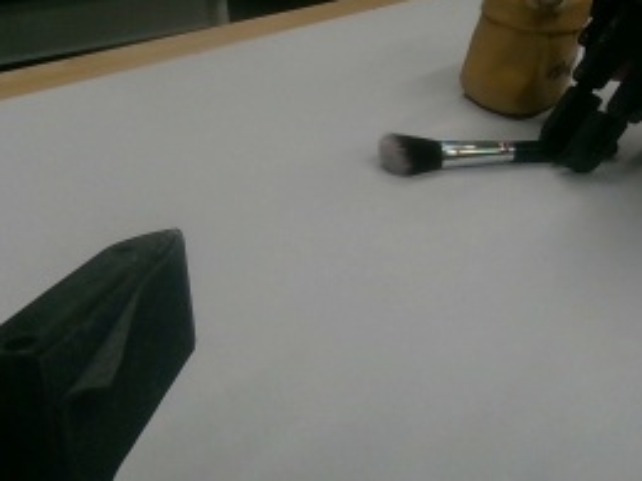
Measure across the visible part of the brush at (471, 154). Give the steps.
Real span ≈ 10.3 cm
Edge pixels: (379, 154), (544, 154)
Span in the image = 544 − 379 = 165 px
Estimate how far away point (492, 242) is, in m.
0.266
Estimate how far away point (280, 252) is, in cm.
24.9
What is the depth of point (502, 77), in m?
0.360
